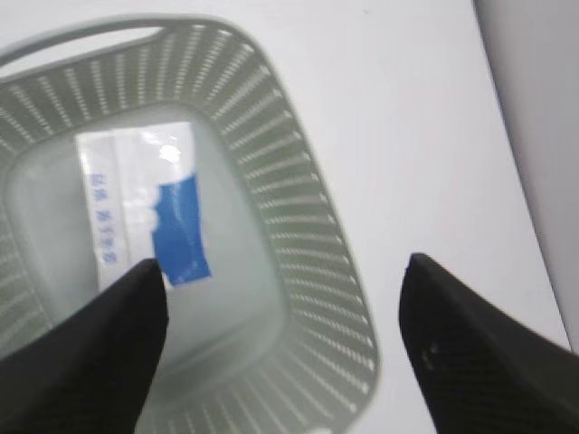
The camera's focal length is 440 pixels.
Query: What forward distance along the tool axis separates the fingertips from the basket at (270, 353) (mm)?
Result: 117 mm
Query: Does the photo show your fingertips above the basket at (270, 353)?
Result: yes
